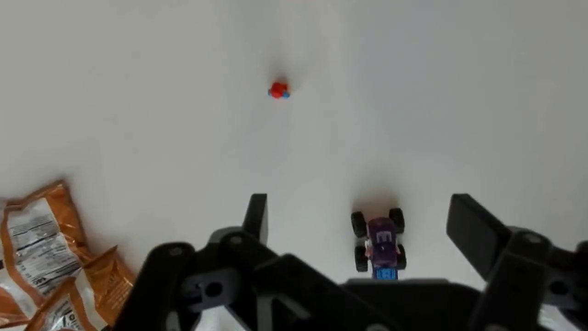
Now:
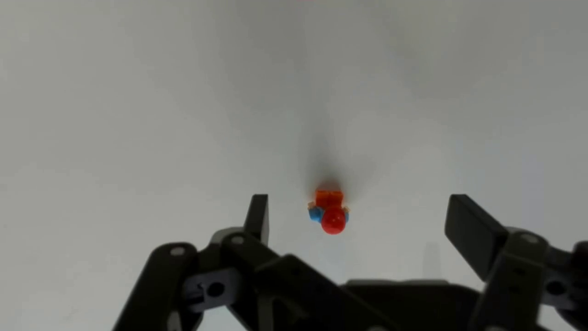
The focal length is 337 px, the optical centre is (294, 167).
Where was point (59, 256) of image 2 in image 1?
[134, 119]
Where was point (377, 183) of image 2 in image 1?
[309, 81]
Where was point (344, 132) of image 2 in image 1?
[291, 51]
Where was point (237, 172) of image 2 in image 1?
[232, 72]
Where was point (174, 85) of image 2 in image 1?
[201, 22]
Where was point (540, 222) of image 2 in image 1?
[404, 108]
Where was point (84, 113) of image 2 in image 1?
[153, 37]
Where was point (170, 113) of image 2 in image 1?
[198, 38]
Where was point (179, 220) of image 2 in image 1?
[200, 100]
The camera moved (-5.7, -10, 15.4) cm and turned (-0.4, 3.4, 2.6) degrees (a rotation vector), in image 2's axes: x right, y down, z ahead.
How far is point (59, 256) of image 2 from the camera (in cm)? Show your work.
In image 1: (134, 119)
Lens distortion: small
With the camera's turn undone = (134, 119) rotated by (0.4, -3.4, -2.6) degrees = (106, 123)
Disparity in y = 123 - 256 = -133 px
Pixels from centre = 123 - 167 = -44 px
Depth = (focal length * move down - pixels from centre * move ahead) / disparity = (337 * (-10) - (-44) * 15.4) / (-133) = (-3370 - (-677.6)) / (-133) = -2692.4 / (-133) = 20.2 cm
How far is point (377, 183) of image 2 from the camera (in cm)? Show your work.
In image 1: (309, 81)
Lens distortion: small
With the camera's turn undone = (309, 81) rotated by (0.4, -3.4, -2.6) degrees = (285, 78)
Disparity in y = 78 - 183 = -105 px
Pixels from centre = 78 - 167 = -89 px
Depth = (focal length * move down - pixels from centre * move ahead) / disparity = (337 * (-10) - (-89) * 15.4) / (-105) = (-3370 - (-1370.6)) / (-105) = -1999.4 / (-105) = 19.0 cm
